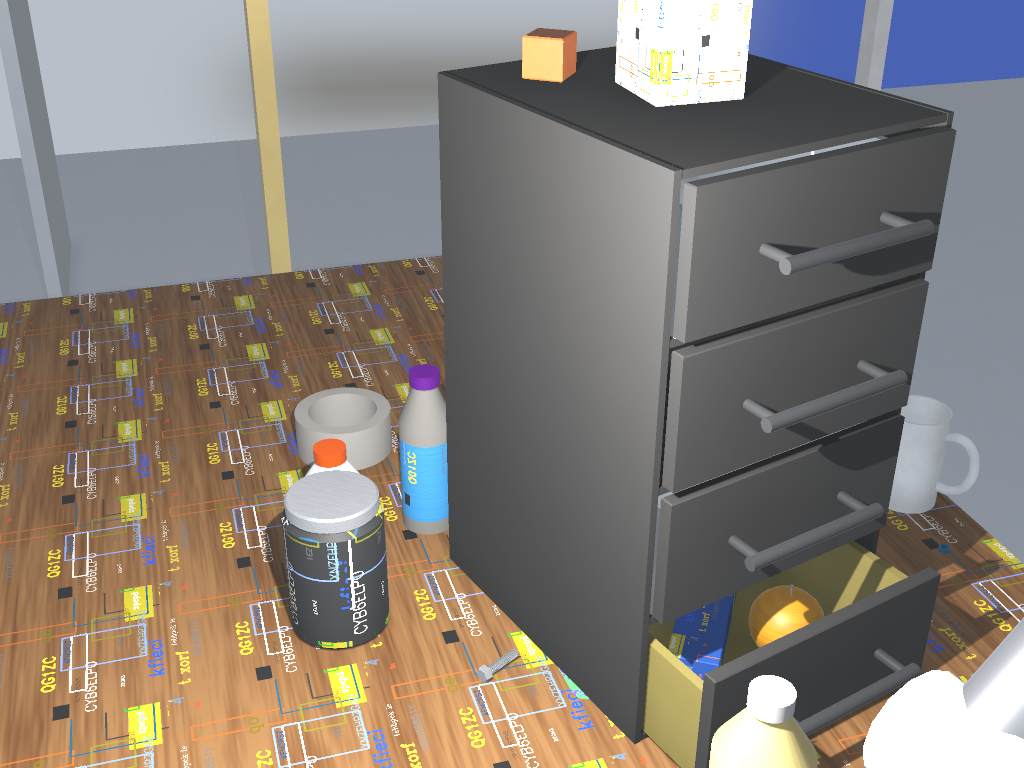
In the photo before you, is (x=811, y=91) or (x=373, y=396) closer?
(x=811, y=91)

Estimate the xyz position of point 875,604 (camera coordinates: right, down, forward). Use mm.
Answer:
(281, 171, 934)

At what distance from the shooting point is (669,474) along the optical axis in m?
0.839

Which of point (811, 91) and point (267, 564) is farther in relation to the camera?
point (267, 564)

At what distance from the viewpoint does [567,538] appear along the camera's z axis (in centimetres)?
96.6

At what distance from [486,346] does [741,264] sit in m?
0.279

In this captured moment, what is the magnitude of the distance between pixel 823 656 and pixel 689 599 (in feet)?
0.384

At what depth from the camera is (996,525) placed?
2.776 meters

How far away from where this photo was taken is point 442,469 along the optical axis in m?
1.182

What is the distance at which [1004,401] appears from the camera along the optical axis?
3301 mm

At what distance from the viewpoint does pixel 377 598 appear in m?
1.050

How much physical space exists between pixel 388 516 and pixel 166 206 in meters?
3.715

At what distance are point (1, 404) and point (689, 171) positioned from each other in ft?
3.336

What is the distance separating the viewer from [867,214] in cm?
83.5

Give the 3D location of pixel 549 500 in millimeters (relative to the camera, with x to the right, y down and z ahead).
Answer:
(30, 94, 976)

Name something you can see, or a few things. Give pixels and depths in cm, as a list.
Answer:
- jar [336,559]: 100.6 cm
- cube [549,54]: 92.3 cm

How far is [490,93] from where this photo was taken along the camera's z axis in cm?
89.9

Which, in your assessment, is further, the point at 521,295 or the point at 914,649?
the point at 914,649
